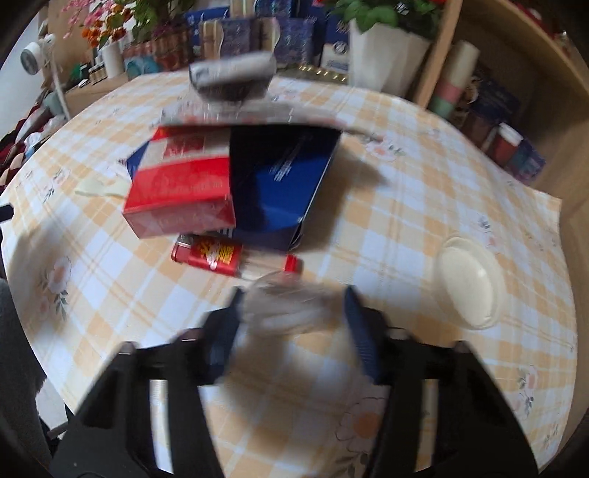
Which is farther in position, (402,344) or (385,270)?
(385,270)

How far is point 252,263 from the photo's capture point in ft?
0.468

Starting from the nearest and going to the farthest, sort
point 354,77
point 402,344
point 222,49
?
1. point 402,344
2. point 354,77
3. point 222,49

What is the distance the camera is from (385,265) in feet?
0.527

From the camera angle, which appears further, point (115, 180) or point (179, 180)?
point (115, 180)

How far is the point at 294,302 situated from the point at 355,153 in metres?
0.190

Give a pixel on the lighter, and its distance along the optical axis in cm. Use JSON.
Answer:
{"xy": [210, 254], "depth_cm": 13.9}

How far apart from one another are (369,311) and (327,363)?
5.1 cm

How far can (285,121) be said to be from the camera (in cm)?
11.9

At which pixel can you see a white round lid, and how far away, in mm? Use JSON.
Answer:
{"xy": [468, 287], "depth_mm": 155}

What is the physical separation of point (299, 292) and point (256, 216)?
49 millimetres

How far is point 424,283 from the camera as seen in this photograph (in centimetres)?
15.5

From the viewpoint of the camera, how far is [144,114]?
0.882 ft

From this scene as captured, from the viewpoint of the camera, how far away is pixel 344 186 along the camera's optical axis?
20.4 cm

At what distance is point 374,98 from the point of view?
1.171 feet

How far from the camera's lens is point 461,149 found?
12.10 inches

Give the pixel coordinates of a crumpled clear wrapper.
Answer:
(291,309)

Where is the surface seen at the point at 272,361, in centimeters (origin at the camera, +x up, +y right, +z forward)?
(-7.3, -1.3, 11.6)

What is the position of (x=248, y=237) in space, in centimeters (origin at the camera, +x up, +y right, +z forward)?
(-0.1, -2.7, 13.2)

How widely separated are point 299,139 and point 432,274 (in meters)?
0.153
